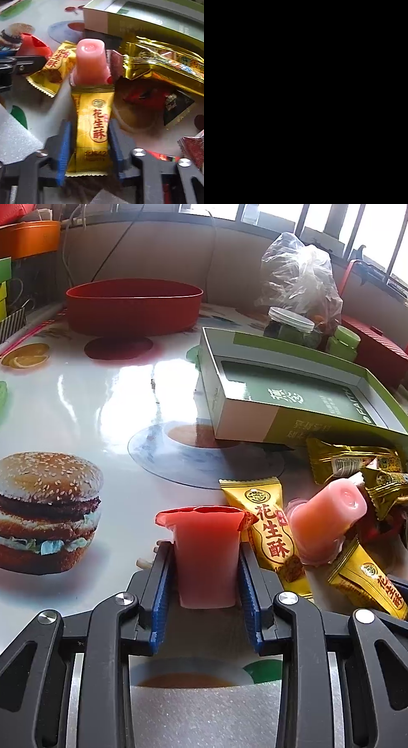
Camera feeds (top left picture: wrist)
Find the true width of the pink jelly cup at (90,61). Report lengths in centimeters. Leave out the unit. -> 2.8
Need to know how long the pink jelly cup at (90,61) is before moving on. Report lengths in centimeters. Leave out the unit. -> 4.4
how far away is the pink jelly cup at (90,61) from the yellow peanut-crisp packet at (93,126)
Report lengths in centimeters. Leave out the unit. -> 5.3
